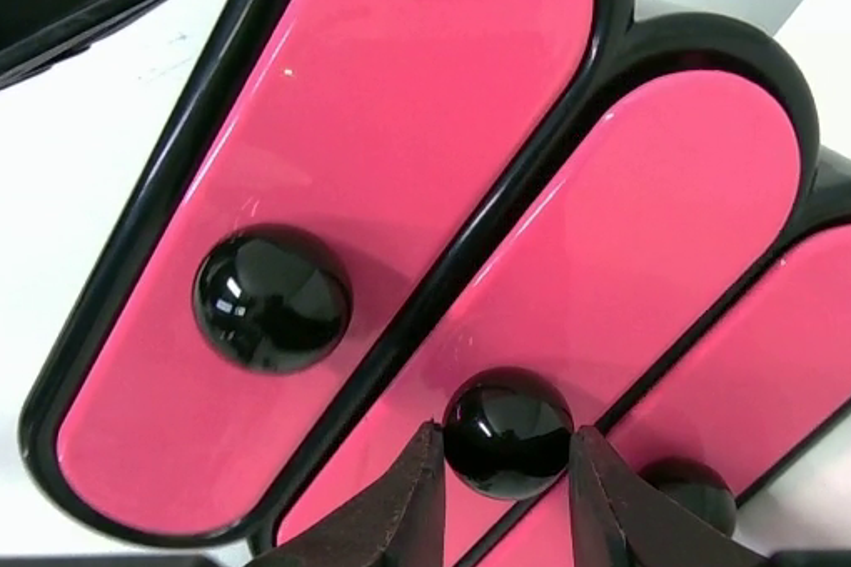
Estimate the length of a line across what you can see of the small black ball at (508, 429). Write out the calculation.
Physical size ~ 2.9 cm
Edge pixels: (508, 371), (508, 499)
Apparent size = 499 - 371 = 128 px
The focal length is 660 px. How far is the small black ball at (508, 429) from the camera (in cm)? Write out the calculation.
Distance from the camera = focal length * physical size / apparent size = 660 * 2.9 / 128 = 15.0 cm
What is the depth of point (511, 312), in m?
0.153
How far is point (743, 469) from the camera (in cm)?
19.2
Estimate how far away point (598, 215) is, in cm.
14.4
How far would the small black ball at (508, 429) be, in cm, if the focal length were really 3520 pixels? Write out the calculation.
Distance from the camera = focal length * physical size / apparent size = 3520 * 2.9 / 128 = 79.8 cm
